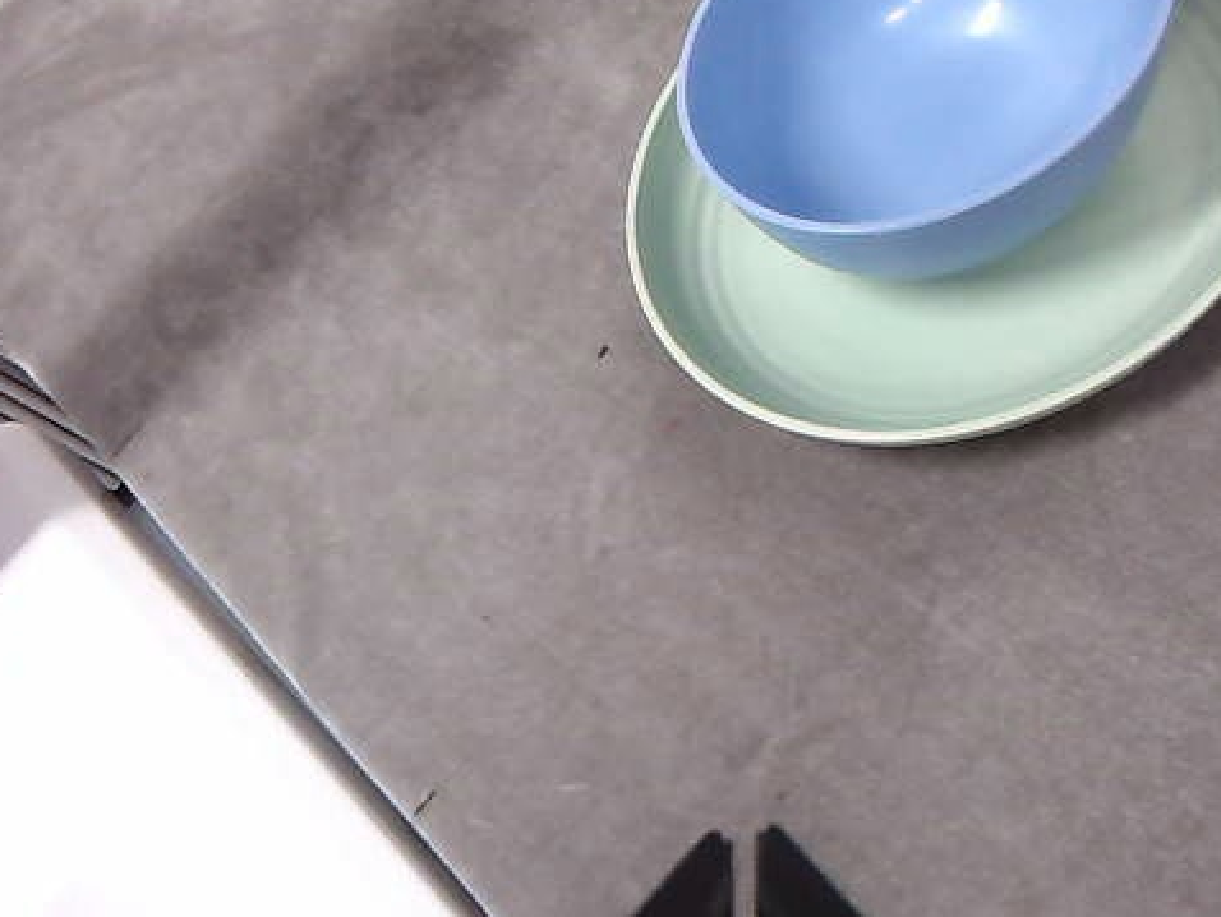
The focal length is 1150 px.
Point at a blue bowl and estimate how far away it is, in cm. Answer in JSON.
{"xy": [902, 128], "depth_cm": 36.5}
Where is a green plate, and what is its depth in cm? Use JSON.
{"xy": [805, 346], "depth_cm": 35.6}
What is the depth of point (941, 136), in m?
0.362
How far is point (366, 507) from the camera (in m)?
0.403
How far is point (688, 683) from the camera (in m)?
0.334
